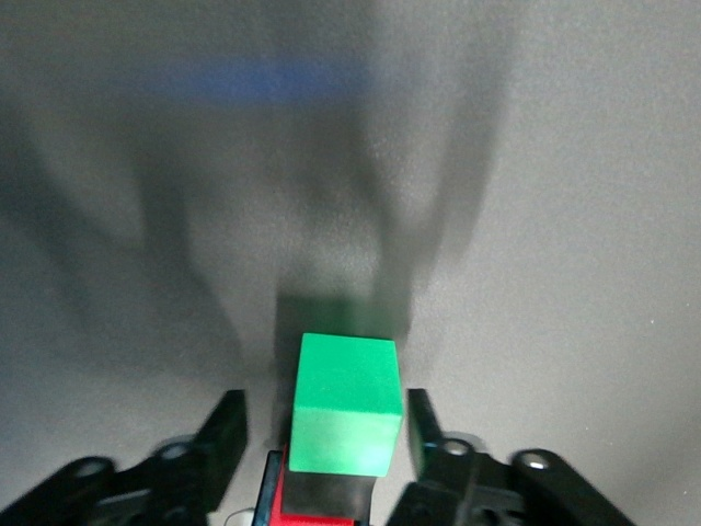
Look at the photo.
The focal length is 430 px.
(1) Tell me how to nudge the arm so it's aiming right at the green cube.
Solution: Right by 0.9 cm; up by 2.2 cm
